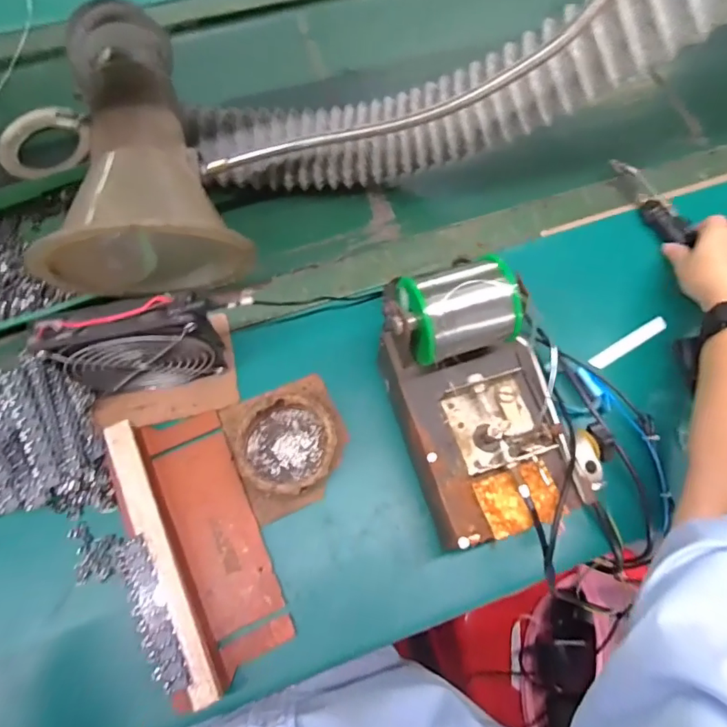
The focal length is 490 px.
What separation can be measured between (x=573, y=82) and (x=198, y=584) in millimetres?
513

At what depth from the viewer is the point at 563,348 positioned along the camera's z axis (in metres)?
0.49

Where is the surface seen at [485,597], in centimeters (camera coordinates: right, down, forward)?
(10.2, 19.5, 41.7)

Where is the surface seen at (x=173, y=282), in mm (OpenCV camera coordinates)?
(-190, -81, 482)

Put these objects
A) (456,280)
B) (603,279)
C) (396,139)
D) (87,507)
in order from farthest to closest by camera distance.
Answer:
(603,279)
(396,139)
(87,507)
(456,280)

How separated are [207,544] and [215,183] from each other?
1.203 ft

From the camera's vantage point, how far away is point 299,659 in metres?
0.40

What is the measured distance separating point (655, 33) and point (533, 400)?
290 mm

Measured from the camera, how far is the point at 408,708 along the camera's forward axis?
0.30m

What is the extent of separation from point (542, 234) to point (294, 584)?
0.43 metres

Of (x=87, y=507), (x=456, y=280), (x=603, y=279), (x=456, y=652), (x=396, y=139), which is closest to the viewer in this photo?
(x=456, y=280)

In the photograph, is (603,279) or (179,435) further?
(603,279)

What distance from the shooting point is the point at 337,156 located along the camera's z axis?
19.19 inches

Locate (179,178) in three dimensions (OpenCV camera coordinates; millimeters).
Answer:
(-161, -161, 418)

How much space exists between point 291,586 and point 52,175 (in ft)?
1.57

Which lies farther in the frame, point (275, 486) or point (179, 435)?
point (179, 435)

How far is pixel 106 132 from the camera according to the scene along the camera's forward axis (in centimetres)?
38.9

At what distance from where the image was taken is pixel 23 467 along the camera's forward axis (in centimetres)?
39.9

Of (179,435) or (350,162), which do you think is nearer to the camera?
(179,435)

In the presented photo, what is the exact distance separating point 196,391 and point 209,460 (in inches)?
2.53

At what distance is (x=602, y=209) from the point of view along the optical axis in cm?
56.1

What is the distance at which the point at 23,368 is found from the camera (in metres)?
0.43

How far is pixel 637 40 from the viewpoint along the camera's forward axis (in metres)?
0.37
